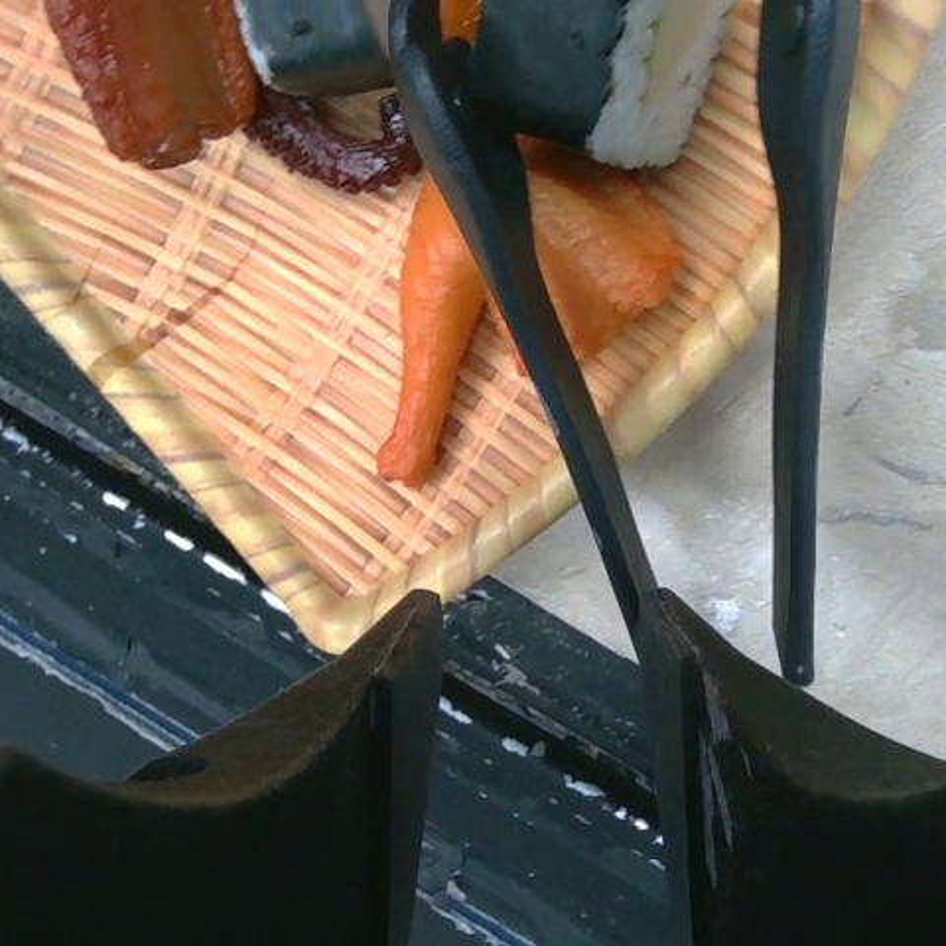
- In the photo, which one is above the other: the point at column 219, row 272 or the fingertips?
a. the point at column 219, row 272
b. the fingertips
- a
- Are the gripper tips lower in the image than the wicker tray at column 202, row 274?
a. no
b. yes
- b
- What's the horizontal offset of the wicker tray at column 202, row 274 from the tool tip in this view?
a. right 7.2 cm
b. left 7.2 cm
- b
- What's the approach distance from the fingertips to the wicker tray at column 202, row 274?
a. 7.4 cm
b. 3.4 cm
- a
